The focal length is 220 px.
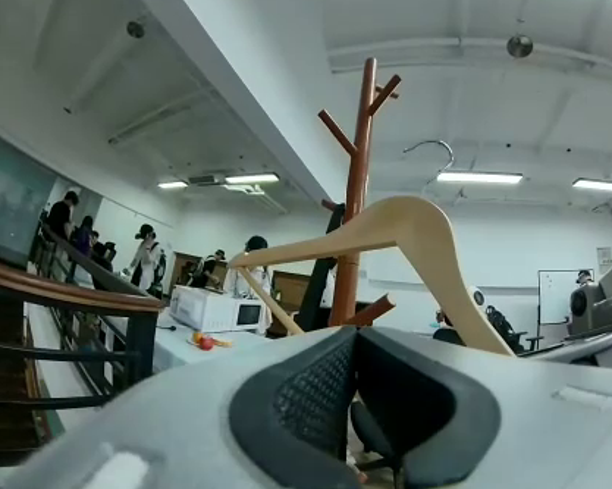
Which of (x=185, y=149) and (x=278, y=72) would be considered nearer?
(x=278, y=72)

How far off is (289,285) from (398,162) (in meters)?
3.07

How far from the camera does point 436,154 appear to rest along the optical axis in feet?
9.22

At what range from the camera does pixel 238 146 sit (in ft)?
12.43

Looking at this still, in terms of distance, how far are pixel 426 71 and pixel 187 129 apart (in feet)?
12.68

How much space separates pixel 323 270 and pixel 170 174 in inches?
248.70

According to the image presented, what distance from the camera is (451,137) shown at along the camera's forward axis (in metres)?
2.42

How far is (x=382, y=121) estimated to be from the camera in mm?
2572

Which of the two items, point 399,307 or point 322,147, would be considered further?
point 399,307

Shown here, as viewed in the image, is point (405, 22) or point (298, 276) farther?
point (298, 276)

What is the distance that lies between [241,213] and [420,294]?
427.3 centimetres

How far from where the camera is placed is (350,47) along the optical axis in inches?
64.96

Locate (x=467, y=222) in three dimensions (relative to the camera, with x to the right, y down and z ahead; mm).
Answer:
(2871, -351, 3296)

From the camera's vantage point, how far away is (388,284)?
3.72 meters

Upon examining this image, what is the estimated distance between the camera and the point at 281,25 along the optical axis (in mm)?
1183

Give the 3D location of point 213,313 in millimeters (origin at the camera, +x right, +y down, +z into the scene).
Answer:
(-636, 471, 1495)

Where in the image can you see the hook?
(451, 153)

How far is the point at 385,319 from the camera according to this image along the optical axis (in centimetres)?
359.7
